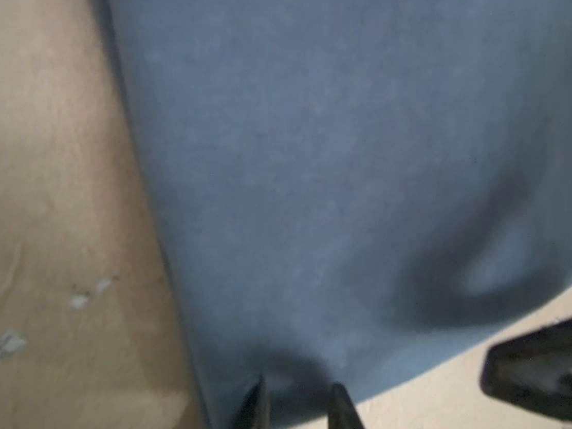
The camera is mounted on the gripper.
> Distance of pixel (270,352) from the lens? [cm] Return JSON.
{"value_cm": 9.4}
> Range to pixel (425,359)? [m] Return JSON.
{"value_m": 0.123}
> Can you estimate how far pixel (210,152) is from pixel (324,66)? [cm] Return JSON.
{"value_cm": 3.2}
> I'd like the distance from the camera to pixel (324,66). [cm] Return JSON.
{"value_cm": 7.9}
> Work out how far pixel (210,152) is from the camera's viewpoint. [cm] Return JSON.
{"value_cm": 7.8}
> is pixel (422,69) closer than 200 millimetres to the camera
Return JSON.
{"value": true}
